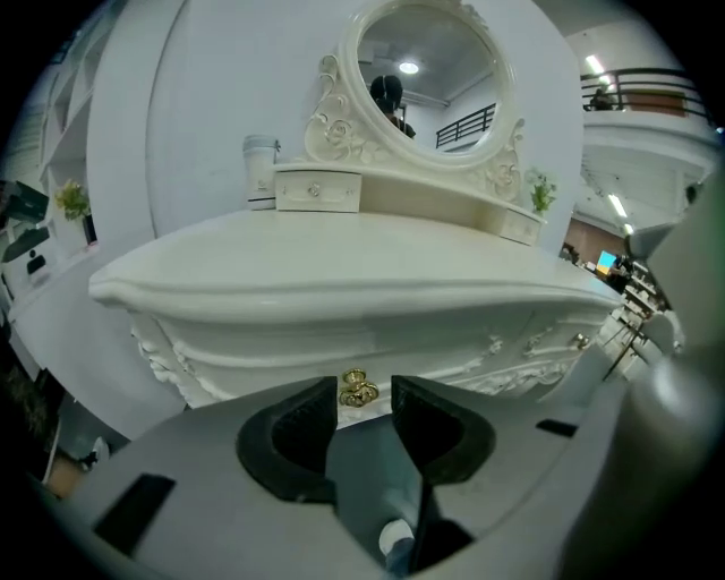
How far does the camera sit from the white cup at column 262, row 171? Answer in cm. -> About 30.9cm.
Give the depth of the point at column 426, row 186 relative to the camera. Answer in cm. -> About 32.0cm.
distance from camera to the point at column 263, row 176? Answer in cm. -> About 31.4cm.
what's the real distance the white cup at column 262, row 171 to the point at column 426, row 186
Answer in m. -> About 0.370m.
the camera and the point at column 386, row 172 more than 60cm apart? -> No.
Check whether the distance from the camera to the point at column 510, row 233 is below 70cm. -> Yes.
